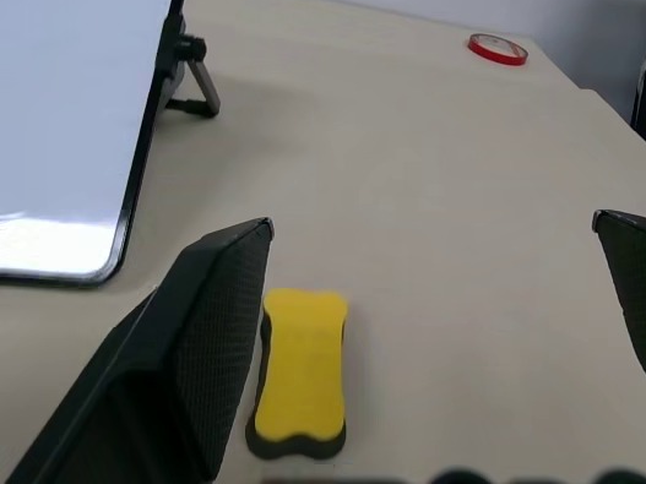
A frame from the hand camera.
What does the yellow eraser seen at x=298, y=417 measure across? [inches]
The physical width of the yellow eraser seen at x=298, y=417 comes out to 1.2 inches.
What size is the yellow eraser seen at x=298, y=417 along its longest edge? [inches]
The longest side of the yellow eraser seen at x=298, y=417 is approximately 2.6 inches.
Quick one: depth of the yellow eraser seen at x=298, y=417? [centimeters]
Relative to the camera, the yellow eraser seen at x=298, y=417 sits at a depth of 17.7 centimeters.
